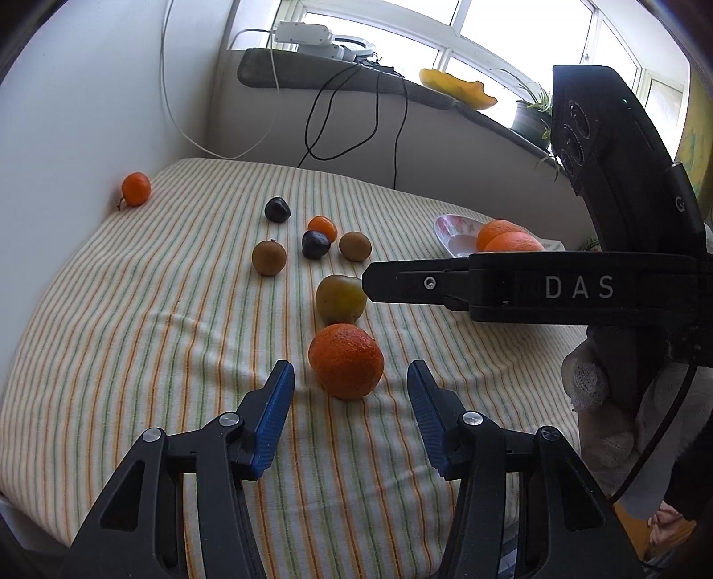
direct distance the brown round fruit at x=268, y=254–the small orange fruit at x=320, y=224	3 inches
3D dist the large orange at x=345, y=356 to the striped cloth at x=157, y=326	4 inches
